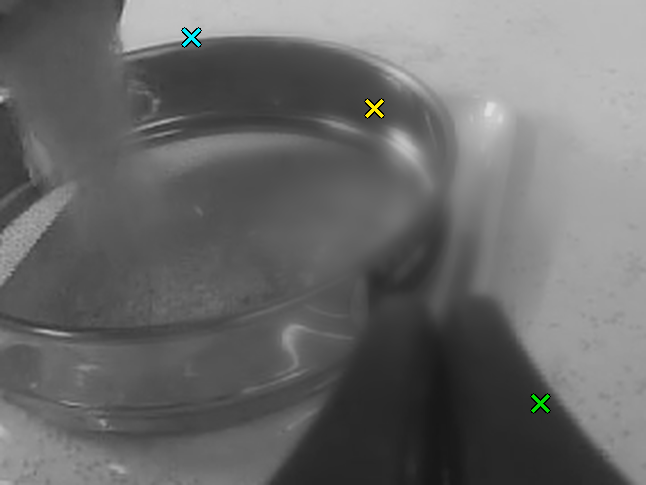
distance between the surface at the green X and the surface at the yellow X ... 41 cm
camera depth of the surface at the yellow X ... 50 cm
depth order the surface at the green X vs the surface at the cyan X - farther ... the surface at the cyan X
